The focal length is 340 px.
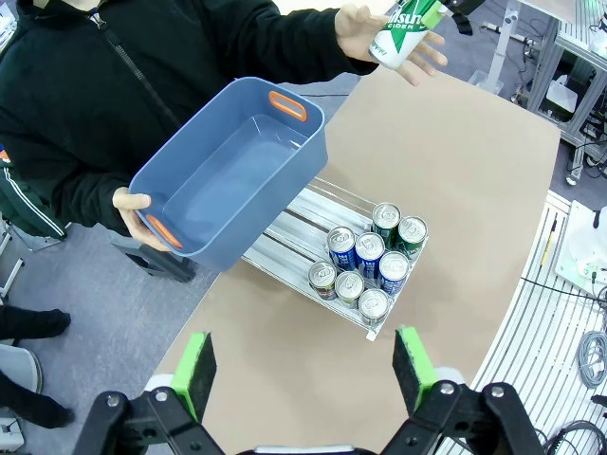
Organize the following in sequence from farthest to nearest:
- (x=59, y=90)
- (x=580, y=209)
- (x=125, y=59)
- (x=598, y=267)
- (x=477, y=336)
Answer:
1. (x=580, y=209)
2. (x=598, y=267)
3. (x=477, y=336)
4. (x=125, y=59)
5. (x=59, y=90)

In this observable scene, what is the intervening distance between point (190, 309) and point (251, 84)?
1.447 m

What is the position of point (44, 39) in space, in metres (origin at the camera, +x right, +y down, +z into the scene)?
(-0.443, -0.323, 0.389)

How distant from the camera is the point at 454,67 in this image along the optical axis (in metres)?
2.034

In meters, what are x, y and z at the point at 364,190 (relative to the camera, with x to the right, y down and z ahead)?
(0.139, -0.092, 0.783)

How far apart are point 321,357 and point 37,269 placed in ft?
8.009

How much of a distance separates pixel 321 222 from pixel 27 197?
185.3 centimetres

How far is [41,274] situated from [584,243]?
2.985m

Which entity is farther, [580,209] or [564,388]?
[580,209]

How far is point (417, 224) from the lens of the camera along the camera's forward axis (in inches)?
22.99

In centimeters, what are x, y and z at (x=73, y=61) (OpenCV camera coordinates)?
(-39.7, -28.9, 43.8)

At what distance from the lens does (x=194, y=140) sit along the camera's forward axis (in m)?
0.524

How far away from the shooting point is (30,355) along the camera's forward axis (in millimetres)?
1619

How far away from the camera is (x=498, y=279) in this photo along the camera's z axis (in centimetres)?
65.1

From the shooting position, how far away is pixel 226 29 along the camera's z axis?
0.593m

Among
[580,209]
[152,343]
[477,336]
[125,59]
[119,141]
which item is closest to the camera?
[125,59]

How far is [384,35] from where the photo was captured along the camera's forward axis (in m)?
0.394

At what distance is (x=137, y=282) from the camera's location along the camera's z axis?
181.0cm

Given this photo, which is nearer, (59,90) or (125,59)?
(59,90)

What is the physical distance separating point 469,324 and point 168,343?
1526 mm

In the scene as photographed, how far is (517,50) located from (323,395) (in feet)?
8.874

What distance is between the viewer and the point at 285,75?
61.2cm
